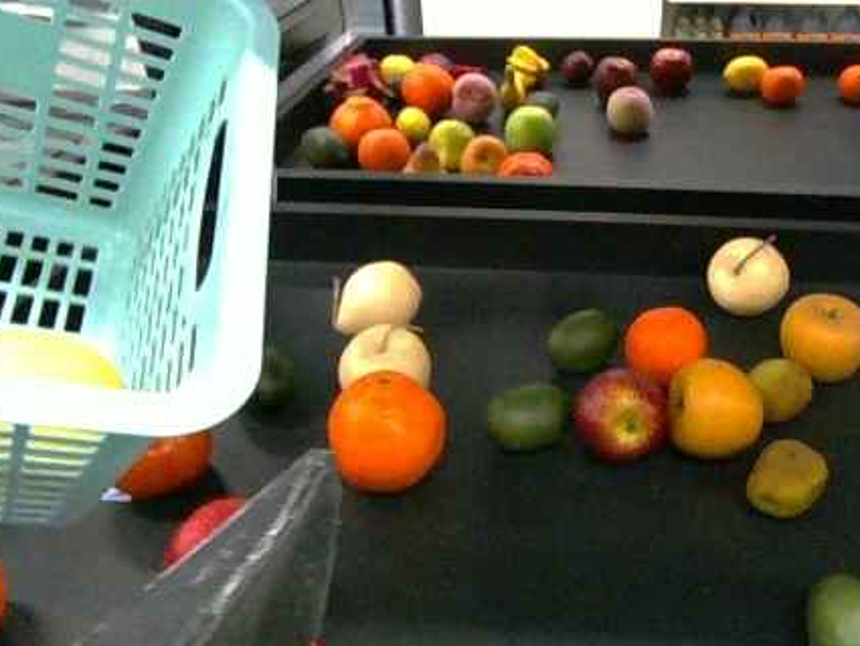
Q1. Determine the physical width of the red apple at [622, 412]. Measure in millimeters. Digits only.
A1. 81

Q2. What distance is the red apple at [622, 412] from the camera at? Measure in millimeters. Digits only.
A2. 689

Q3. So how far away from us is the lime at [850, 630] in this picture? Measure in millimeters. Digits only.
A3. 519

